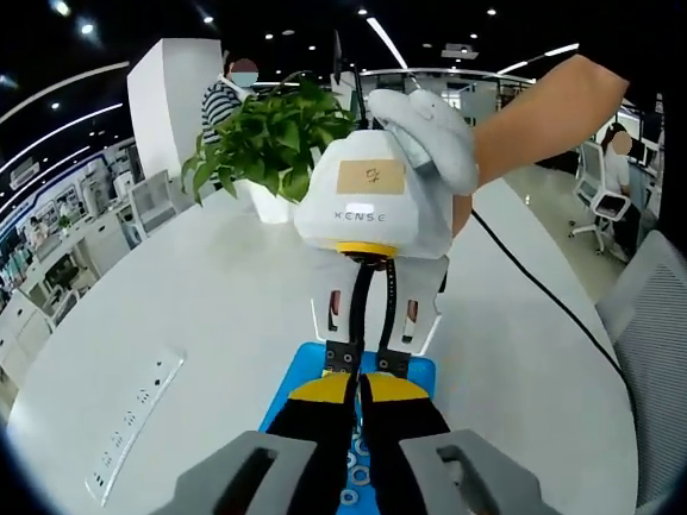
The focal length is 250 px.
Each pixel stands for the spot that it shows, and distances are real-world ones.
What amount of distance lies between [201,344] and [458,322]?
13.35 inches

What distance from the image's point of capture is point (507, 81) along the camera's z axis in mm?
3758

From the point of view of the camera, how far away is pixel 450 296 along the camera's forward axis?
31.4 cm

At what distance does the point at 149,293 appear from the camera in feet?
1.357

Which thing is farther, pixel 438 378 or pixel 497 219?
pixel 497 219

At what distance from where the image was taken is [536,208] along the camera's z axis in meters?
2.106

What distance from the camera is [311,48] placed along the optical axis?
143.47 inches

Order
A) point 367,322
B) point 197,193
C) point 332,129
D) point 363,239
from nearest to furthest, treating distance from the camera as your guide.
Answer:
point 363,239 < point 367,322 < point 197,193 < point 332,129

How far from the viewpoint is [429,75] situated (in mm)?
4348

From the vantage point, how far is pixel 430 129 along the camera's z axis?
0.081m

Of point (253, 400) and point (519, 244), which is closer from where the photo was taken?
point (253, 400)

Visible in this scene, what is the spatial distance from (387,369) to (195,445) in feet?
0.729

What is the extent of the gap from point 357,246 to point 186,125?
318.1 cm

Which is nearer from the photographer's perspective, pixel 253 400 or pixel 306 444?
pixel 306 444

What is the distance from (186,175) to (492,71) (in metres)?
6.391

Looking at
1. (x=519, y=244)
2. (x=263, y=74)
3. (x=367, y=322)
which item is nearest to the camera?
(x=367, y=322)

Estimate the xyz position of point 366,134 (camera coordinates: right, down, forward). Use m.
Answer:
(0.009, -0.051, 0.095)

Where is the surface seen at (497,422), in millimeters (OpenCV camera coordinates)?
(139, 153, 162)

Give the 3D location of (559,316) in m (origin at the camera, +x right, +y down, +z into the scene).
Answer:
(0.286, 0.080, 0.237)

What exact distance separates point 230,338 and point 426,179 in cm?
31.1

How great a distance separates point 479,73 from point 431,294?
20.900 ft

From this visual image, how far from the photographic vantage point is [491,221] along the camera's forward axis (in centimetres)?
46.9

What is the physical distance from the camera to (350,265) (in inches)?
6.21
